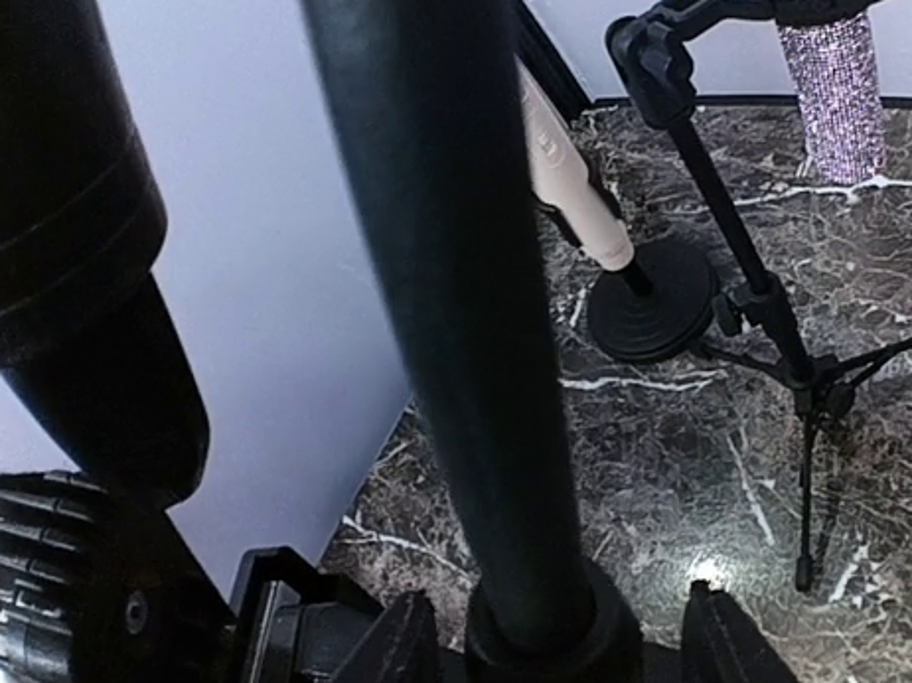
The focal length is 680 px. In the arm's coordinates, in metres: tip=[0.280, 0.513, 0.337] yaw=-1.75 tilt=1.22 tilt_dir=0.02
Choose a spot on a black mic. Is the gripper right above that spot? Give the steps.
Black mic: pixel (56, 224)
Spot straight below the gripper: (560, 623)
Gap right in the picture ≈ -0.005 m
Gap up in the picture ≈ 0.012 m
Picture right, in the arm's axes = (cos(yaw), sin(yaw)) = (cos(-1.75), sin(-1.75)) = (-0.178, -0.984)
Picture up, in the arm's axes = (-sin(yaw), cos(yaw)) = (0.984, -0.178)
Move = gap right * picture right + gap up * picture up = -0.005 * (-0.178, -0.984) + 0.012 * (0.984, -0.178) = (0.013, 0.003) m
New position = tip + move = (0.280, 0.513) + (0.013, 0.003) = (0.293, 0.516) m
Length of the move = sqrt(0.013^2 + 0.003^2) = 0.013 m
Lined up (within 0.02 m)? 0.013 < 0.02, so yes
